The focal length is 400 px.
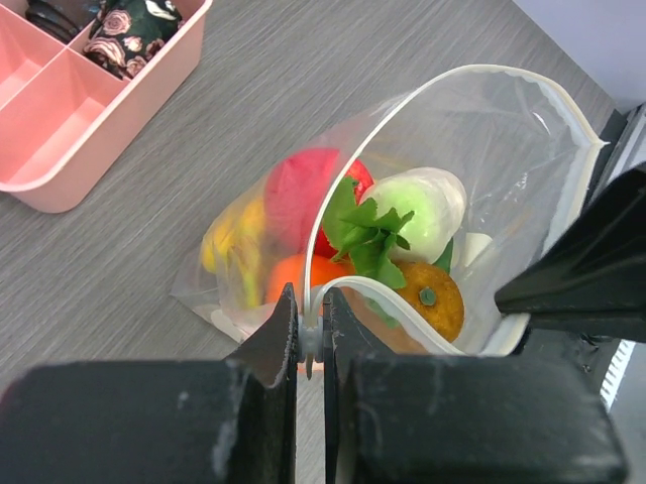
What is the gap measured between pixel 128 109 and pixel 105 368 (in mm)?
323

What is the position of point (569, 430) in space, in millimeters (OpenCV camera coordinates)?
(19, 15, 31)

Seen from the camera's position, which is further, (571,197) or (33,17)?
(33,17)

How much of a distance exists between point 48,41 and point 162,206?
14.7 cm

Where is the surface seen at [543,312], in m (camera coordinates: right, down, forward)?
(0.092, 0.028, 0.164)

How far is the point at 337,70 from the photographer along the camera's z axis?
17.55 inches

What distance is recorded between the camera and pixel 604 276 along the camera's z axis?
0.134 metres

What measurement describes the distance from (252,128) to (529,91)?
0.862 ft

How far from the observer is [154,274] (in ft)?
1.114

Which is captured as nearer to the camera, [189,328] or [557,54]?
[189,328]

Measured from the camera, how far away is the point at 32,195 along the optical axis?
0.897ft

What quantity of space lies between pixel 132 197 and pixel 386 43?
1.118 ft

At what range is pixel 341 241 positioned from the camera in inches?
7.18

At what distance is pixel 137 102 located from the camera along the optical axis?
1.026 ft

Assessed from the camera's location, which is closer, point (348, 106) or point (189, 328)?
point (189, 328)

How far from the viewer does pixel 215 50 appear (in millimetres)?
407

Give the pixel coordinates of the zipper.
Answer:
(485, 69)

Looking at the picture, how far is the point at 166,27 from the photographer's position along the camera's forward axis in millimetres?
310
